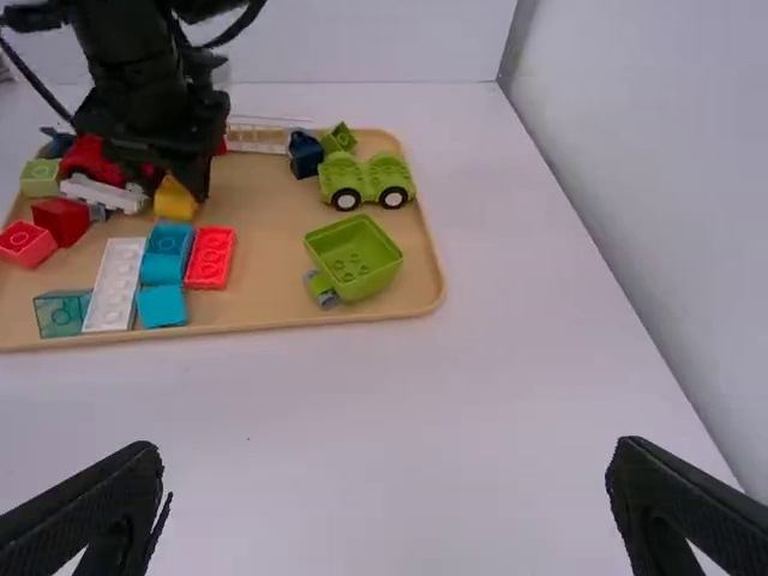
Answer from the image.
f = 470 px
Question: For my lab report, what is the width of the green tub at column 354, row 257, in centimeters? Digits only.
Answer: 8.0

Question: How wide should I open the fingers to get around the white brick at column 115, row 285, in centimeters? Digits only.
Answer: 3.5

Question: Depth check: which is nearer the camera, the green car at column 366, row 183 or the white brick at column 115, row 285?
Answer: white brick

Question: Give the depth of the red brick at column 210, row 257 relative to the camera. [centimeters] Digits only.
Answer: 41.0

